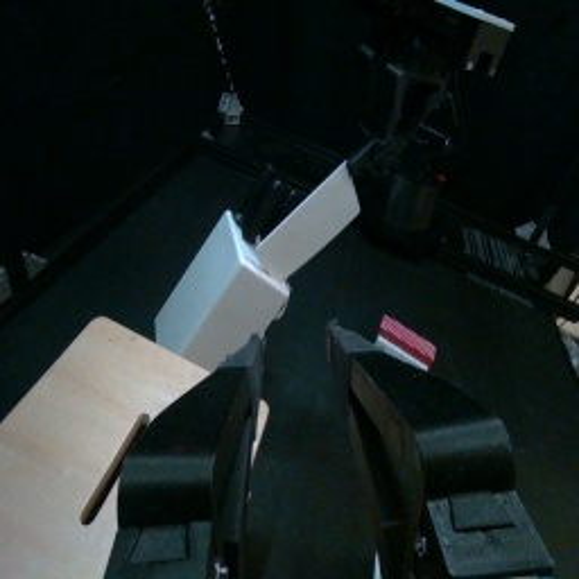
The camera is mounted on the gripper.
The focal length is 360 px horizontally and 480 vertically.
depth order the spot at x=109, y=231 vs the spot at x=272, y=539 - farther = spot at x=109, y=231
distance from the spot at x=96, y=84 to the spot at x=310, y=114 (centimetres) = 48.5
distance from camera to the spot at x=310, y=114 (centimetres) = 82.0
d(the spot at x=109, y=231, the spot at x=62, y=211) (centimetres) = 6.2
the spot at x=460, y=457 camera range (centimetres) = 7.2
straight-line distance the spot at x=272, y=539 to the spot at x=265, y=500 (centimetres) = 2.6
which farther the spot at x=265, y=500 or the spot at x=62, y=211 = spot at x=62, y=211
the spot at x=96, y=84 distance from viewpoint (centimetres) = 45.3
